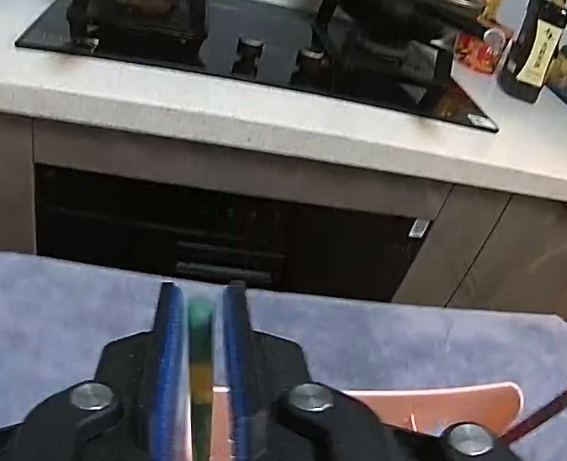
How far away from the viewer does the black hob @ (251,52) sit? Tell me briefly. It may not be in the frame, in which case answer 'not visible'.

Relative to the camera, the black hob @ (251,52) sits at a depth of 70.9 centimeters.

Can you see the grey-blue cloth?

Yes.

